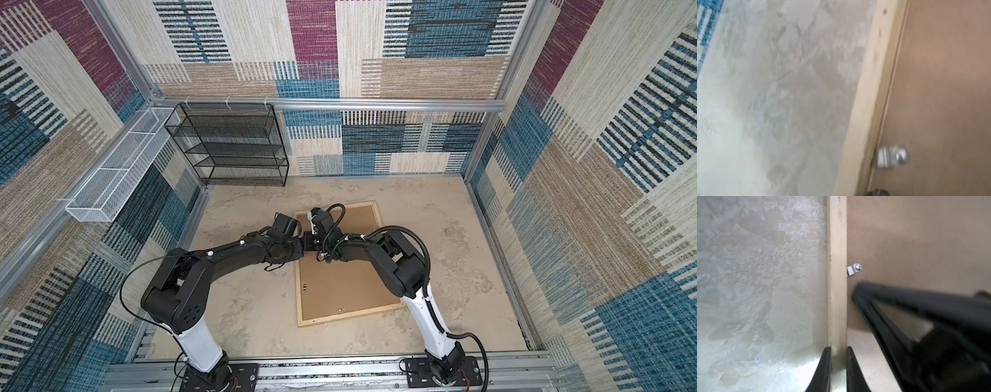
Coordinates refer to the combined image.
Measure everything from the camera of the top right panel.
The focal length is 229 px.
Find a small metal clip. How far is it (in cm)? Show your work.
Location: (892, 156)
Opposite edges: (875, 158), (908, 155)
Span in the image = √((908 - 875)² + (158 - 155)²) = 33 px
Actual span ≈ 1.7 cm
Depth = focal length · actual span / span in the image = 229 · 1.7 / 33 = 11.8 cm
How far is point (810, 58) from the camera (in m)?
0.181
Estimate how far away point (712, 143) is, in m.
0.276
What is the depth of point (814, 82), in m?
0.171
